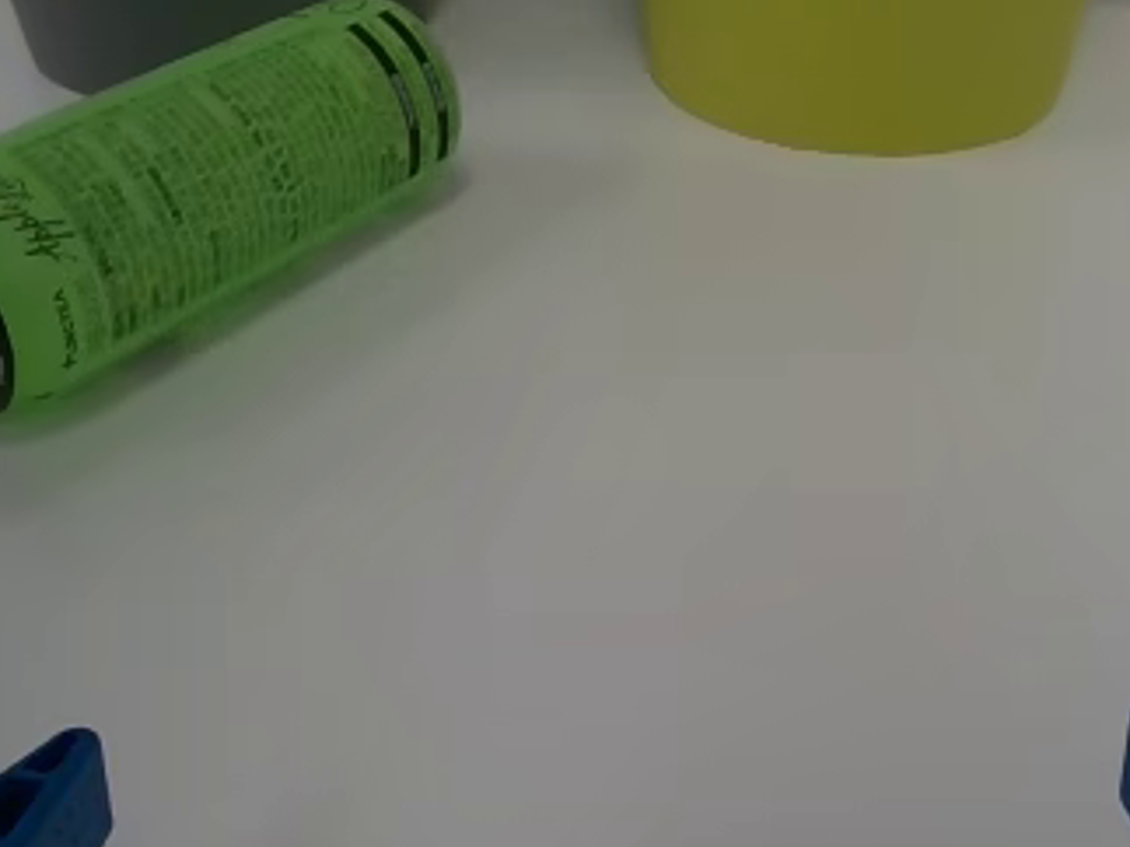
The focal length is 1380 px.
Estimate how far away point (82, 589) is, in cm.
29.3
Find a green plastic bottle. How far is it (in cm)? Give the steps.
Pixel: (54, 257)
Edge pixels: (56, 114), (152, 344)
Span in the image = sqrt((152 - 56)^2 + (344 - 114)^2) = 249 px
True span: about 6.0 cm
Depth = focal length * true span / span in the image = 1380 * 6.0 / 249 = 33.3 cm
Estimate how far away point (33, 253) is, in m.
0.310
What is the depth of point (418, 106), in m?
0.399
